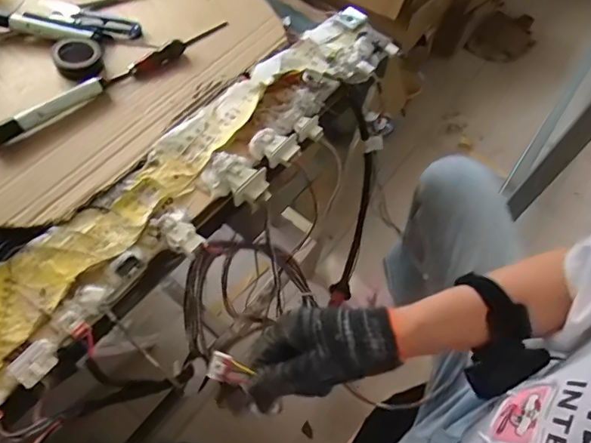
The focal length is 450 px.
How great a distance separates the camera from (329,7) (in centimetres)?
126.6

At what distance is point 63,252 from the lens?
1.303ft

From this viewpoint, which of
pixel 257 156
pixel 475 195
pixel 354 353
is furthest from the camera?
pixel 475 195

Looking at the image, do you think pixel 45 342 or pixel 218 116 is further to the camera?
pixel 218 116

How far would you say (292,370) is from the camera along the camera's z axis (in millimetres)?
360

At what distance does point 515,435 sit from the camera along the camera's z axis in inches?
11.69

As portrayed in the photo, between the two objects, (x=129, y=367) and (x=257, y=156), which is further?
(x=129, y=367)

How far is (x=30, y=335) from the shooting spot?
0.364m

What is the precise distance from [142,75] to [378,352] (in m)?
0.408

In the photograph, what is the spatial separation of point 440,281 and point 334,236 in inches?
25.36

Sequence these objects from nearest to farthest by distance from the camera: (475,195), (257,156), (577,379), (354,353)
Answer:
(577,379) → (354,353) → (257,156) → (475,195)

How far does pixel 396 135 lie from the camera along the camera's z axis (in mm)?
1466

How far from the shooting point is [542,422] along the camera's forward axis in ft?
0.919

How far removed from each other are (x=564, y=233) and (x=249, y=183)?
1.502m

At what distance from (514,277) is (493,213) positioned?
1.100 feet

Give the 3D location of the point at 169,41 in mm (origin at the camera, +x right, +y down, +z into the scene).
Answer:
(-153, -219, 546)

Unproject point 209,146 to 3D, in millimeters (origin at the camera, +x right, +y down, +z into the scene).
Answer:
(-89, -77, 465)

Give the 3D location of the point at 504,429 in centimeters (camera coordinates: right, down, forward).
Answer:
(14.4, 14.4, 31.2)

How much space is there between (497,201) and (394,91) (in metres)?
0.830

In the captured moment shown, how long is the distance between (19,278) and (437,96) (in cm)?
160.8

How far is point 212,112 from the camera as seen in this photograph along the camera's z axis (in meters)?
0.490

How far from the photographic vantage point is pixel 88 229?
411mm

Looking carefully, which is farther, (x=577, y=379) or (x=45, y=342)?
(x=45, y=342)
